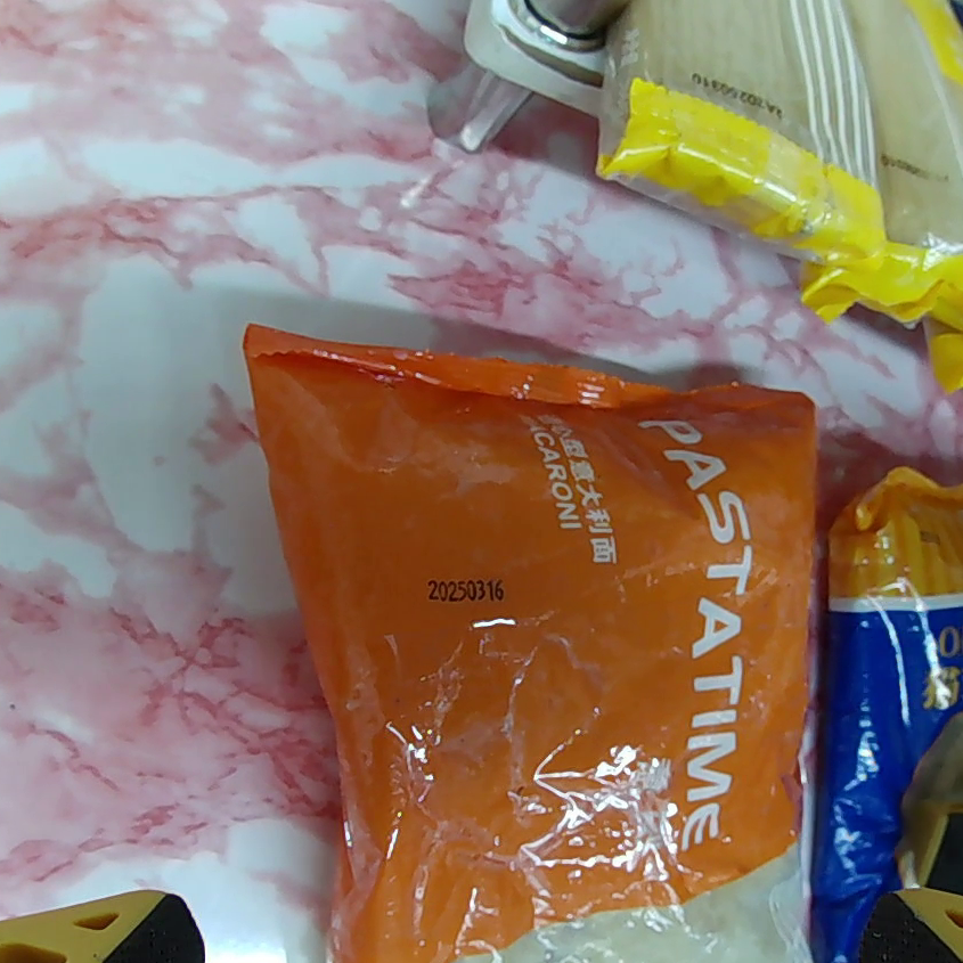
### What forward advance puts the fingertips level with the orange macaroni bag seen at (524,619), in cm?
8.0 cm

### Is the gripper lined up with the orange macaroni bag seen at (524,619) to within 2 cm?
Yes

